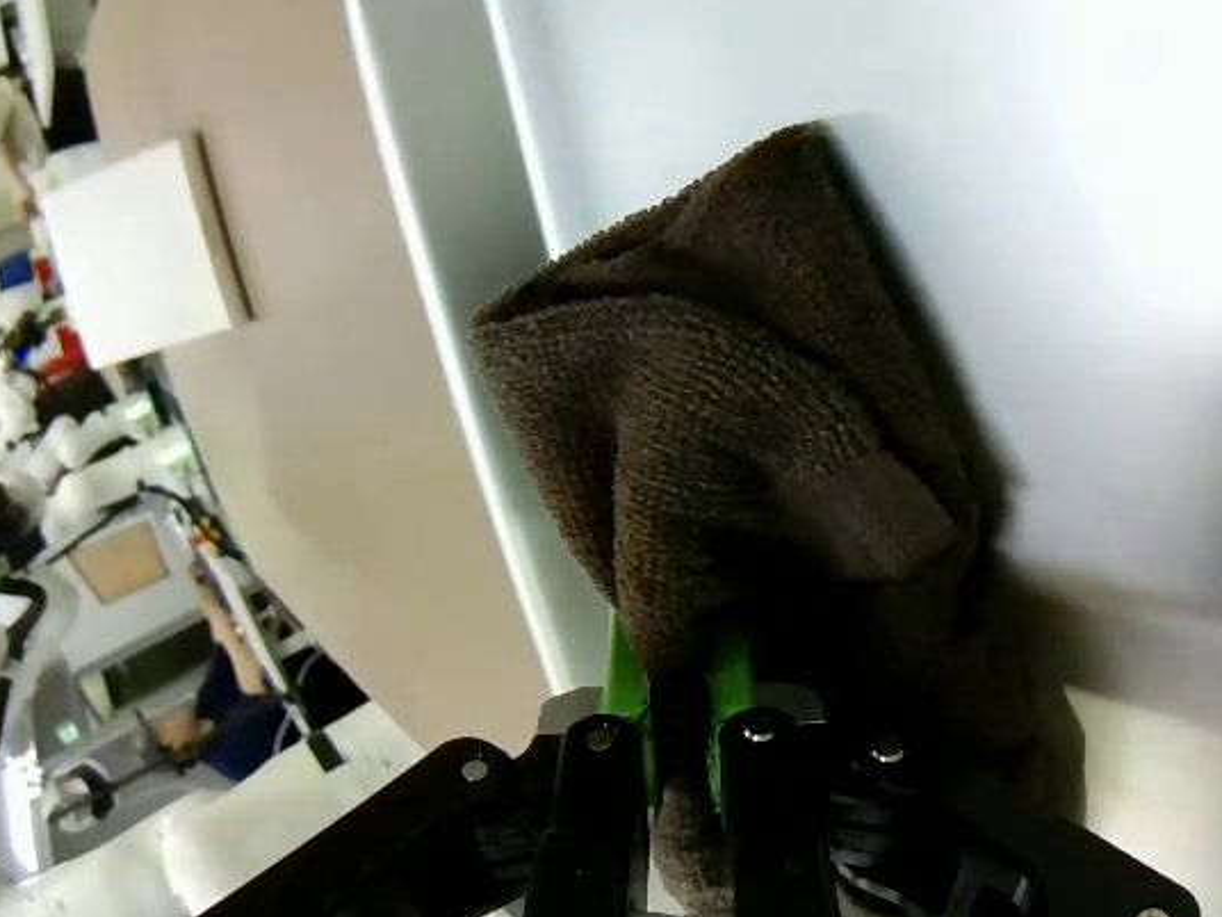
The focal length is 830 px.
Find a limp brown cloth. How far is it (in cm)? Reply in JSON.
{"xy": [742, 423], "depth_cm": 11.0}
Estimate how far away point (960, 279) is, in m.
0.109
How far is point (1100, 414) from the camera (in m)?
0.100
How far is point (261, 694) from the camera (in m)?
2.237
